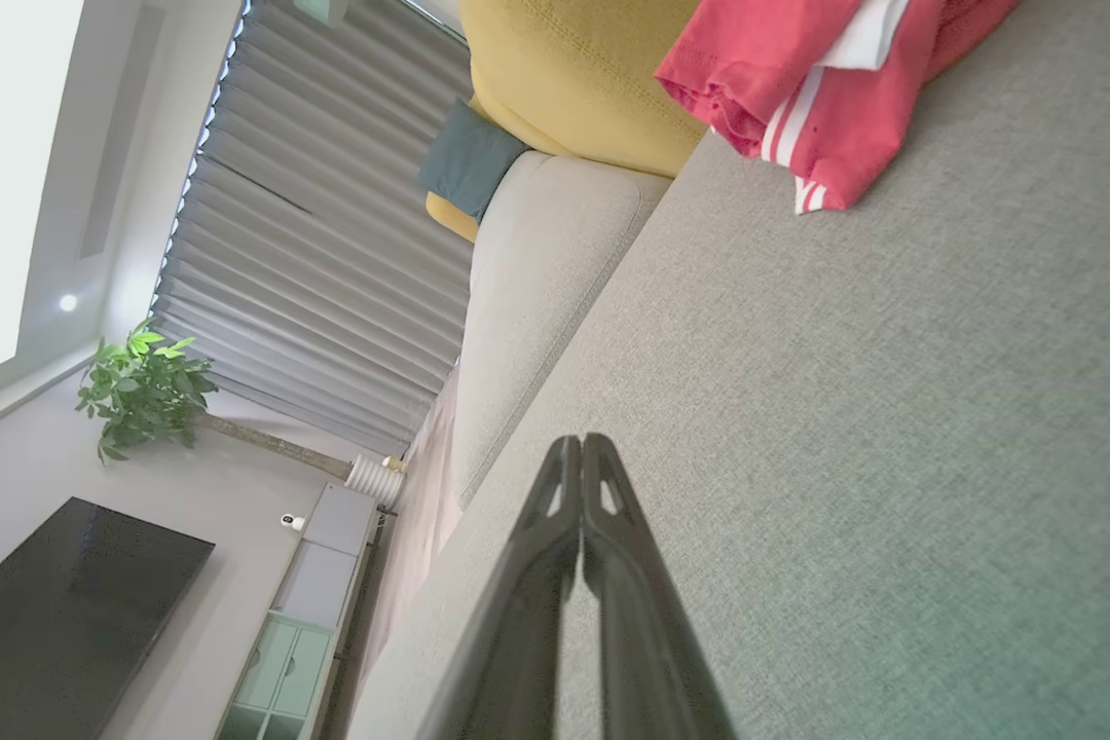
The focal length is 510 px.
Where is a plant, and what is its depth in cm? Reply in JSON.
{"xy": [141, 391], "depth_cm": 282.2}
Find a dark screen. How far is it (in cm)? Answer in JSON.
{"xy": [41, 617], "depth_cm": 191.7}
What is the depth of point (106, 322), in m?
3.27
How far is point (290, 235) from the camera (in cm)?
341.6
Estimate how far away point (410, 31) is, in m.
3.03
